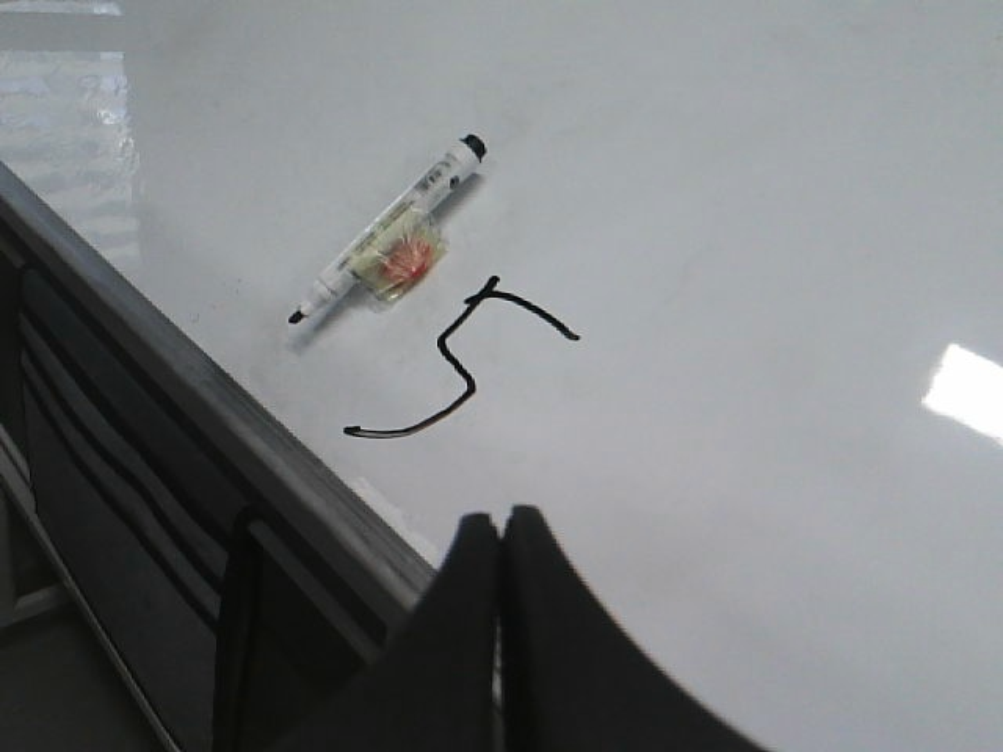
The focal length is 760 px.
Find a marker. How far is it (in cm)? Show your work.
Position in the image: (398, 246)
Edges: (375, 221), (424, 272)
Span in the image = √((424 − 375)² + (272 − 221)²) = 71 px
Real span ≈ 3.7 cm
Distance = focal length × real span ÷ span in the image = 760 × 3.7 ÷ 71 = 39.6 cm
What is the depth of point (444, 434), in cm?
34.4
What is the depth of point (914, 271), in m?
0.29
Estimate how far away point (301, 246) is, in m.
0.43
